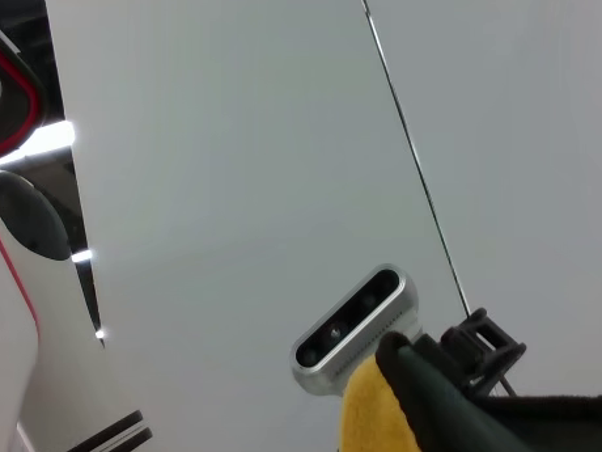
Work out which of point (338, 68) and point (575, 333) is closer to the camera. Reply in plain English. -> Point (575, 333) is closer.
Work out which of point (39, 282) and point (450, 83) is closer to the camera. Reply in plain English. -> Point (39, 282) is closer.
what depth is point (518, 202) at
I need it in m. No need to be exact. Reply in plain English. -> Somewhere near 0.85 meters.
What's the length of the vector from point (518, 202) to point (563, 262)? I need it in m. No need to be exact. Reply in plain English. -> It's about 0.08 meters.
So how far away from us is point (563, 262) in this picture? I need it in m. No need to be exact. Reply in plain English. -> That's 0.82 meters.
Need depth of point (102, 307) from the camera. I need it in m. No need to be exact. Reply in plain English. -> About 0.89 meters from the camera.
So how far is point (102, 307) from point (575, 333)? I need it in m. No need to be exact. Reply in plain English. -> I get 0.50 meters.
